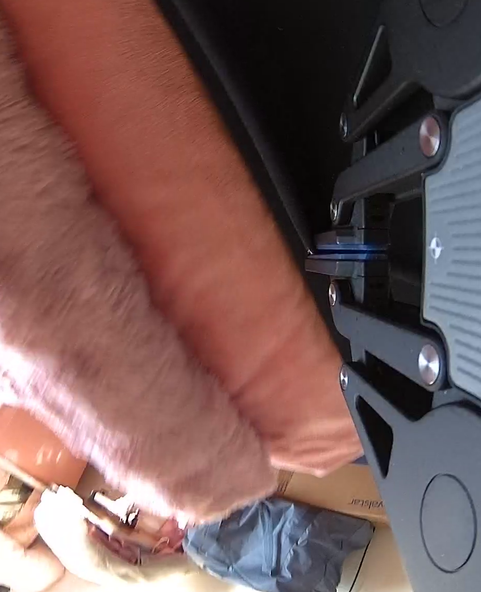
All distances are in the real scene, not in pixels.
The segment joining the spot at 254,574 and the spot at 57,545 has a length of 709 millimetres.
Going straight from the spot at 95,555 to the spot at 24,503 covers 576 millimetres.
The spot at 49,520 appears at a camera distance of 1119 millimetres.
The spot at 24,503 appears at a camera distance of 1378 millimetres.
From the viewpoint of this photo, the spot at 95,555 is 1056 millimetres away.
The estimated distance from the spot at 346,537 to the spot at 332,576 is 134 millimetres.
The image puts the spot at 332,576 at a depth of 928 millimetres.
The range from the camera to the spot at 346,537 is 990 millimetres.
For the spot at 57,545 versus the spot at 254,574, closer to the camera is the spot at 254,574.
